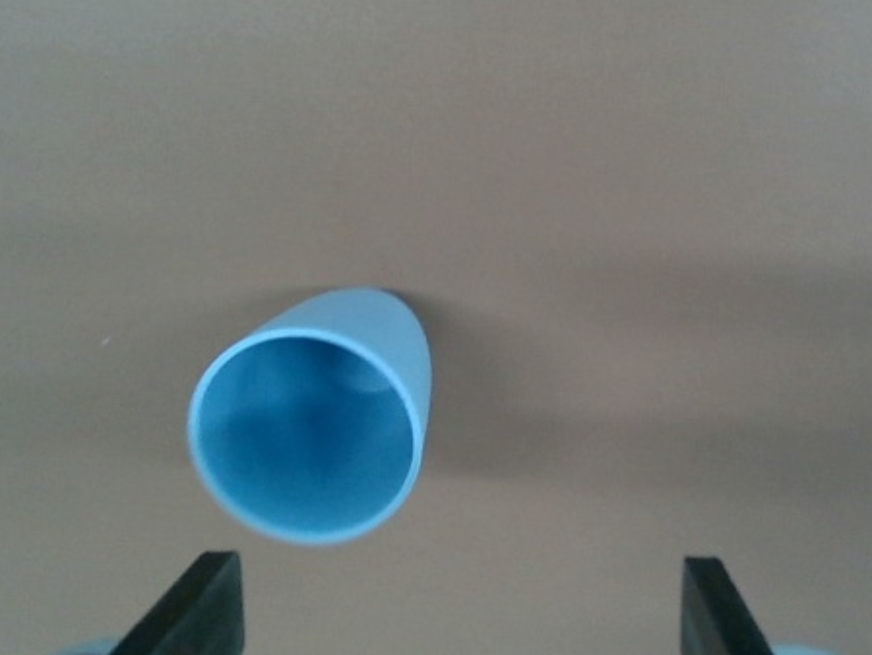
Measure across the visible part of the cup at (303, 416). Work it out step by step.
Physical size: about 7.7 cm
Edges: (188, 416), (427, 416)
Size in pixels = 427 - 188 = 239 px
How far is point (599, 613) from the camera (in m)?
0.39
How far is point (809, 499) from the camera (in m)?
0.37
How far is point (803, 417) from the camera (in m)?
0.36
